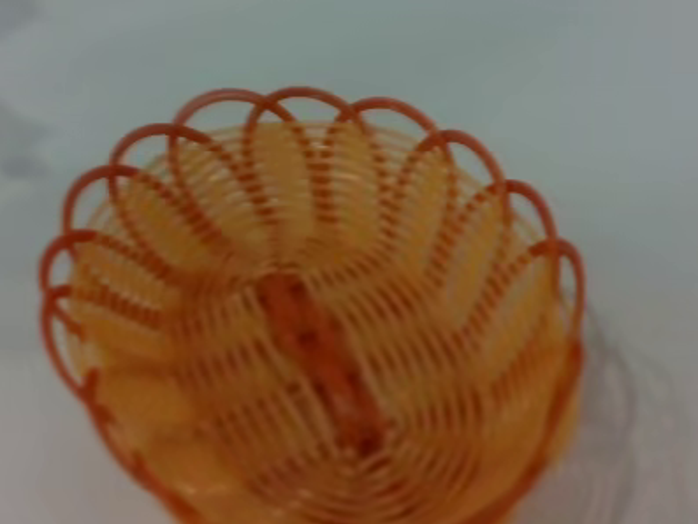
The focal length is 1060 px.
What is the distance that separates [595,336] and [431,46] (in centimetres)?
18.3

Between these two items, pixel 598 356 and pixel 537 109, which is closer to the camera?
pixel 598 356

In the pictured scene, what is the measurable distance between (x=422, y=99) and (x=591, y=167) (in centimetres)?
8.1

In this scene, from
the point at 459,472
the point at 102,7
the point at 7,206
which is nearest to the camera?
the point at 459,472

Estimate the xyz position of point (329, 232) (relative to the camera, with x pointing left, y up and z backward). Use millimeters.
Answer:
(7, 10, -365)

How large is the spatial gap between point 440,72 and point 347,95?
1.62 inches

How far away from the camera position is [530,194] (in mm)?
381

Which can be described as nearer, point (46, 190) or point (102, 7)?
point (46, 190)

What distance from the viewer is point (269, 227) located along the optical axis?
1.192 feet

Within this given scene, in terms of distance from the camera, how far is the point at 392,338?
13.15 inches

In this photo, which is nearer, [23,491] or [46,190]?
[23,491]

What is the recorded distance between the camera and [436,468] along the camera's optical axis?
0.981ft

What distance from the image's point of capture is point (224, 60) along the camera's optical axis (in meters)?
0.48

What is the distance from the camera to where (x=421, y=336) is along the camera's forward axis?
33.4cm

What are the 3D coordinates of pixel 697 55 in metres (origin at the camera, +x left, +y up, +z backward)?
(-0.143, 0.085, -0.438)

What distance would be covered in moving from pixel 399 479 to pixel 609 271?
0.11m

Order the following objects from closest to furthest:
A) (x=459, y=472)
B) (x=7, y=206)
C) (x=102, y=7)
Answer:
(x=459, y=472) < (x=7, y=206) < (x=102, y=7)

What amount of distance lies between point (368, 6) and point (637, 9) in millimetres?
122

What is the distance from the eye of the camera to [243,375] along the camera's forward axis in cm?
33.0

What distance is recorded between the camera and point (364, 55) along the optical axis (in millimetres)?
468

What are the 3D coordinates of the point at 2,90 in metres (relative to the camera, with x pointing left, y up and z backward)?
(0.156, 0.077, -0.481)

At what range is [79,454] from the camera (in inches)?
12.72

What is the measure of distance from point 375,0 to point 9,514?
29.5 cm
